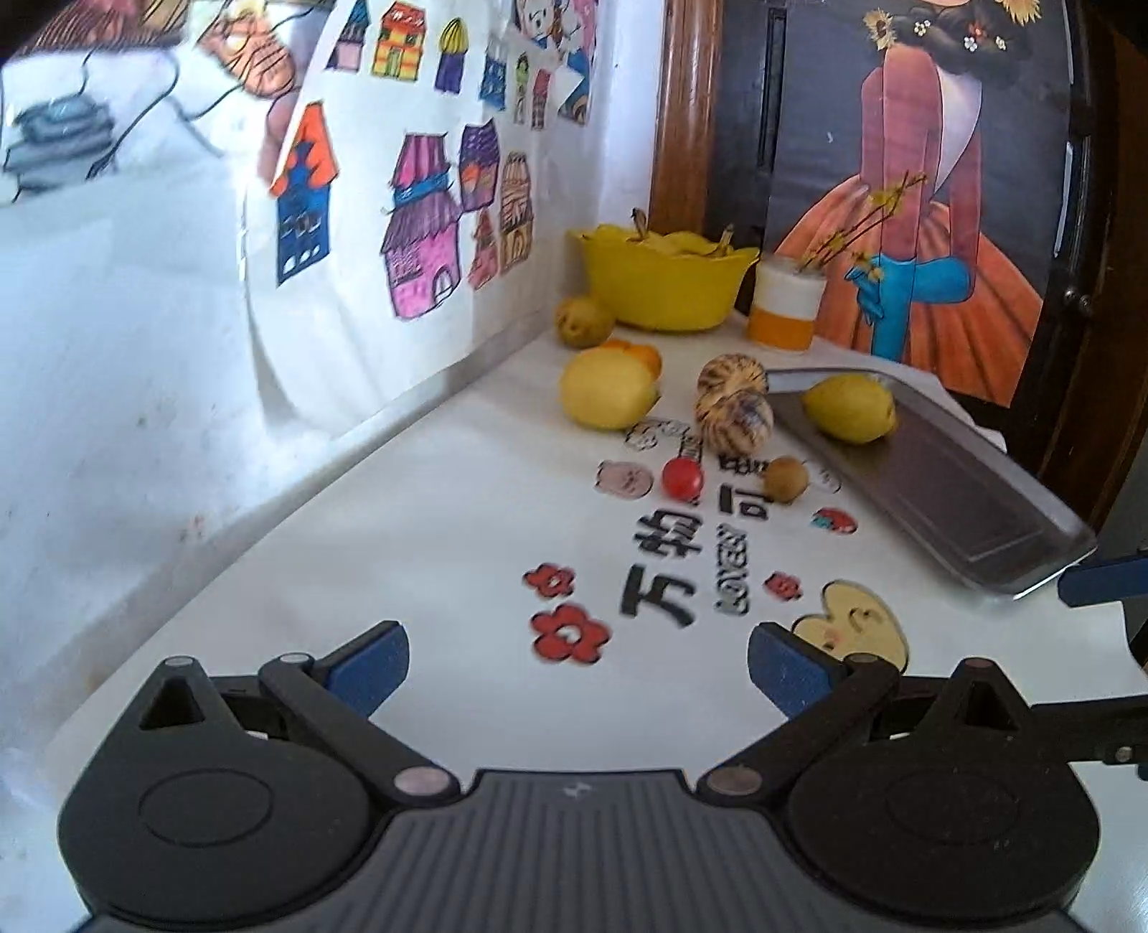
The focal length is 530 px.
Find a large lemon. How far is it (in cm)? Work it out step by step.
Position in the image: (608, 387)
Edge pixels: (560, 388), (656, 388)
Span in the image = 656 - 560 = 96 px
Real span ≈ 6.1 cm
Distance from the camera = focal length × real span / span in the image = 530 × 6.1 / 96 = 33.7 cm
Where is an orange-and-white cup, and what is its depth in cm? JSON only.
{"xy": [787, 296], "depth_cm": 50.9}
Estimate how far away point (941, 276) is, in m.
0.723
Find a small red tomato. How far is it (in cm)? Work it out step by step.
Position in the image: (683, 477)
Edge pixels: (662, 472), (703, 485)
Span in the image = √((703 - 662)² + (485 - 472)²) = 43 px
Real span ≈ 2.3 cm
Distance from the camera = focal length × real span / span in the image = 530 × 2.3 / 43 = 28.3 cm
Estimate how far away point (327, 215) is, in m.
0.195
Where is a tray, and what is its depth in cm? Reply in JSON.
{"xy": [954, 494], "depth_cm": 31.6}
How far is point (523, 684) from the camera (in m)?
0.174
